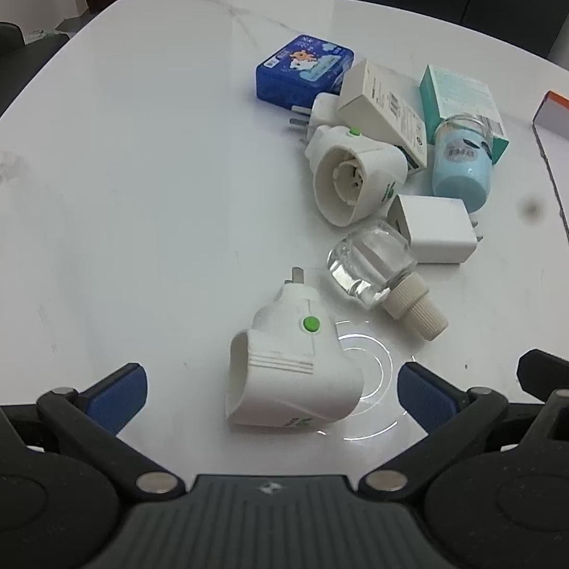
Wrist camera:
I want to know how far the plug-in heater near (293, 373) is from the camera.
Approximately 15.2 centimetres.
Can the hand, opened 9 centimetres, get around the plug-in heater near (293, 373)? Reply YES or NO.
YES.
